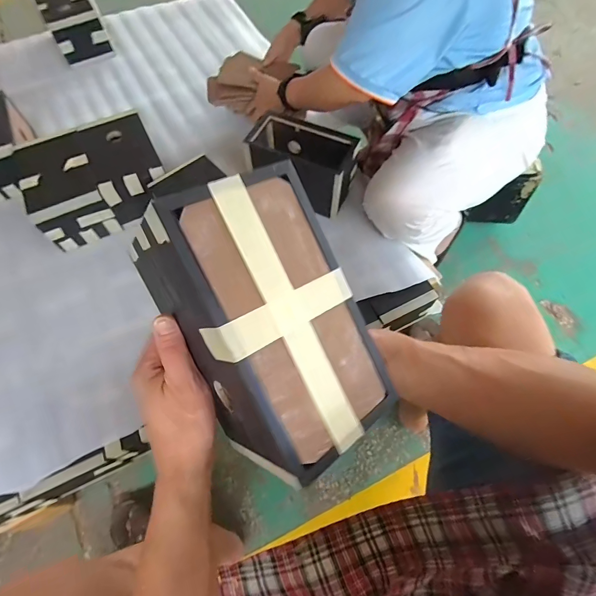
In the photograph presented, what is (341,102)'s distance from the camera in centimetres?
74.9

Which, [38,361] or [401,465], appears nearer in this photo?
[38,361]

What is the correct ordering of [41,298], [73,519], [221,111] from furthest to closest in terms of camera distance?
[221,111] → [73,519] → [41,298]

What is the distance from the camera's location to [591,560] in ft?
1.100

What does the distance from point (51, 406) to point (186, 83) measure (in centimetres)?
94.8

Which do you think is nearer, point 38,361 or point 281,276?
point 281,276

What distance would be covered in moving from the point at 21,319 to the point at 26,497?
0.308m

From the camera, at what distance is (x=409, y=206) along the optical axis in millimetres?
682

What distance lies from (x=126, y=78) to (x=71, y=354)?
34.94 inches

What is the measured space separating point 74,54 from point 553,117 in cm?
178.6

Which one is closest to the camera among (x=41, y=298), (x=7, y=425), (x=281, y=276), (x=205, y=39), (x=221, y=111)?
(x=281, y=276)

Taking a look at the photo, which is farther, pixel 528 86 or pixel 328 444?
pixel 528 86

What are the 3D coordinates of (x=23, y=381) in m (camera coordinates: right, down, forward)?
(-0.486, 0.148, 0.622)

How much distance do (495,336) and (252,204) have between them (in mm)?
302

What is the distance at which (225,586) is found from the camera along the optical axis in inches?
15.66

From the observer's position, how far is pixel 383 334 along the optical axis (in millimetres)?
360

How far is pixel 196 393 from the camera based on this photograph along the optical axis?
0.984 feet

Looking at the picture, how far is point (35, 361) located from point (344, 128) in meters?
0.975

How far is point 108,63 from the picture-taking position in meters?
1.102

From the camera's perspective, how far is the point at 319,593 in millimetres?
416

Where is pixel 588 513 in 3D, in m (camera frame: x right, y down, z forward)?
(0.286, 0.212, 0.346)

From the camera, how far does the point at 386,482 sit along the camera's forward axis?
0.782m

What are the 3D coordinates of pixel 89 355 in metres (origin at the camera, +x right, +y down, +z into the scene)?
(-0.380, 0.104, 0.641)
